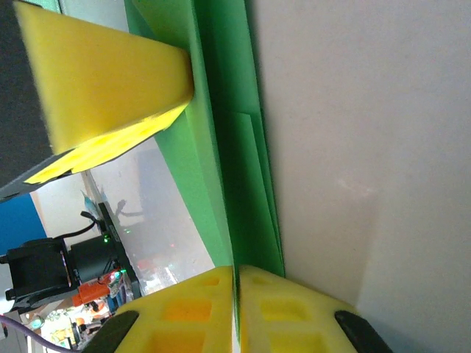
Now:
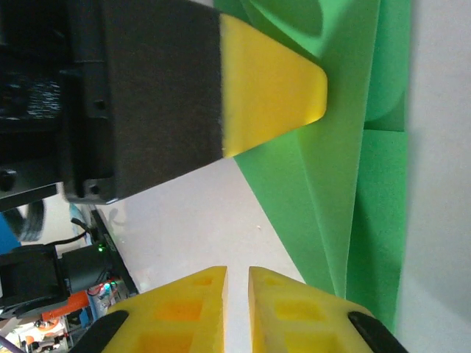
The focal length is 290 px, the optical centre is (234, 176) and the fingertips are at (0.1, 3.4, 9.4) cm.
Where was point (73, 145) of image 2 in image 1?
out of view
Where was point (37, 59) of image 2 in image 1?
out of view
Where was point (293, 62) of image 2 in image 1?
[122, 43]
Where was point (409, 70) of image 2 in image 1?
[250, 35]
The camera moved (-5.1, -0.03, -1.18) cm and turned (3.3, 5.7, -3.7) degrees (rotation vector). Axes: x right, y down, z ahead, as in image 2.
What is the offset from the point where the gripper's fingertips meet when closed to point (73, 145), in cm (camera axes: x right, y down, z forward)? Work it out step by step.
Match in image 1: out of view, so can't triangulate
Estimated depth ≈ 8.3 cm
Right of the camera = (x − centre x) × depth / focal length = (73 − 234) × 8.3 / 290 = -4.6 cm
Down from the camera = (y − centre y) × depth / focal length = (145 − 176) × 8.3 / 290 = -0.9 cm
From the fingertips = (right, down, depth) − fingertips = (-4.6, -0.9, 8.3) − (0.1, 3.4, 9.4) = (-4.7, -4.3, -1.1) cm
Between the fingers? no
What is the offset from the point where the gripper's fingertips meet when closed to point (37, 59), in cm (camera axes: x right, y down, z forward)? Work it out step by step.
Match in image 1: out of view, so can't triangulate
Estimated depth ≈ 7.4 cm
Right of the camera = (x − centre x) × depth / focal length = (37 − 234) × 7.4 / 290 = -5.0 cm
Down from the camera = (y − centre y) × depth / focal length = (59 − 176) × 7.4 / 290 = -3.0 cm
From the fingertips = (right, down, depth) − fingertips = (-5.0, -3.0, 7.4) − (0.1, 3.4, 9.4) = (-5.1, -6.4, -2.0) cm
Between the fingers? no
